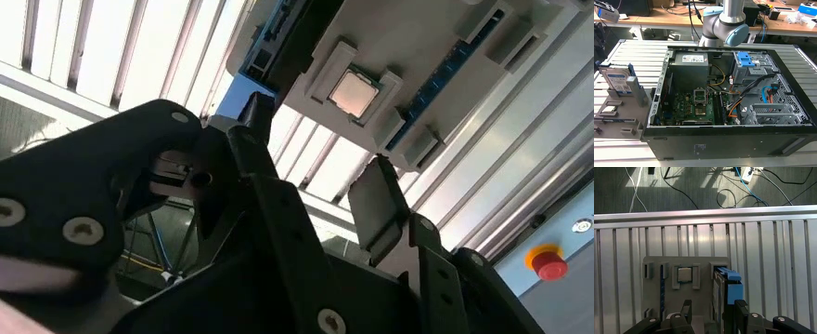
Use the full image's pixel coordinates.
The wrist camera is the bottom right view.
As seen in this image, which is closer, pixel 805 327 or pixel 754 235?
pixel 805 327

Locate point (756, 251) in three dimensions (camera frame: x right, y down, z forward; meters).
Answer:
(0.128, -0.001, 0.344)

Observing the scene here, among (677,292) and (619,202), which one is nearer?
(677,292)

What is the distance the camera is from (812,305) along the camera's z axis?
0.34m

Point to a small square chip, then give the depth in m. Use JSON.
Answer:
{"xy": [684, 274], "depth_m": 0.320}

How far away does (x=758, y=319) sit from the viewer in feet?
0.34

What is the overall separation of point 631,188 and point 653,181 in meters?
0.20

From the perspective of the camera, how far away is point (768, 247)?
34.5 cm

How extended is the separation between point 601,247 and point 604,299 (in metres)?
0.13

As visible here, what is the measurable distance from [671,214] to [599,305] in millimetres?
283

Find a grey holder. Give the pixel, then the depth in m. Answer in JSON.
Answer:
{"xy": [656, 278], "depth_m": 0.326}

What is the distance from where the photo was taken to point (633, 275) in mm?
338

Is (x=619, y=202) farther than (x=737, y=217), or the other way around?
(x=619, y=202)

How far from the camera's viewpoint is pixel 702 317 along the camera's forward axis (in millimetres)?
325

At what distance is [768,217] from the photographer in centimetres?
34.5

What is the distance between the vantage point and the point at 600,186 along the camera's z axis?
1182 mm

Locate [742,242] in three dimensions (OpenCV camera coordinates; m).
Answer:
(0.093, -0.023, 0.344)

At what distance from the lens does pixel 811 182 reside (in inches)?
48.12

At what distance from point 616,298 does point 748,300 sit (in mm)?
325

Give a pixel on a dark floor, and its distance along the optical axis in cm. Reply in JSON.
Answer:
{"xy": [681, 194], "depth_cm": 119.0}

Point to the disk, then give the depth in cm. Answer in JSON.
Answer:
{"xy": [732, 289], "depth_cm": 18.1}

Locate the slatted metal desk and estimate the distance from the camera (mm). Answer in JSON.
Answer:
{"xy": [768, 271], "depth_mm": 343}
